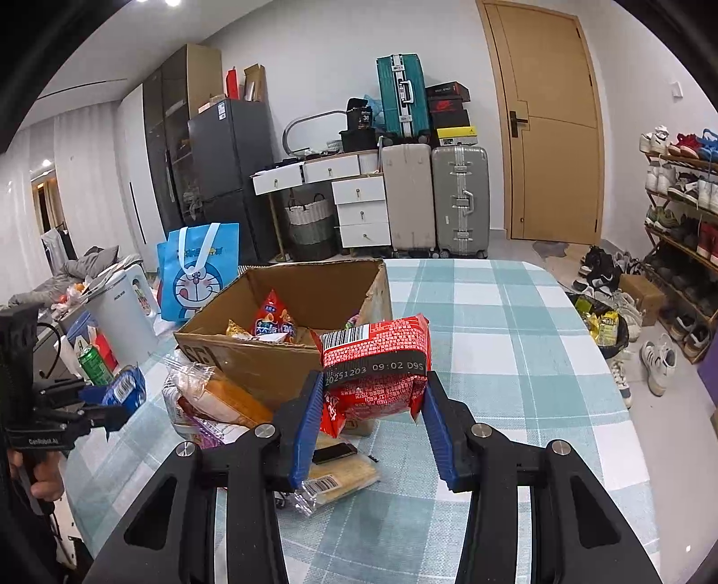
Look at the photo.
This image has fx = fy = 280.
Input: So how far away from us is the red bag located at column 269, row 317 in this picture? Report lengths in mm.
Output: Approx. 329 millimetres.
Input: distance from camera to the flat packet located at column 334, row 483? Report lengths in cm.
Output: Approx. 16.8 centimetres.
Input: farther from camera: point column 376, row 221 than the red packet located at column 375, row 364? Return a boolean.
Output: True
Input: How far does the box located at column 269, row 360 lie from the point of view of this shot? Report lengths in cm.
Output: Approx. 21.4 centimetres.
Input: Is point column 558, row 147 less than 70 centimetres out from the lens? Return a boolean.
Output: False
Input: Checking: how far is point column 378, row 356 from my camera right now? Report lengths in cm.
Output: Approx. 11.6 centimetres.
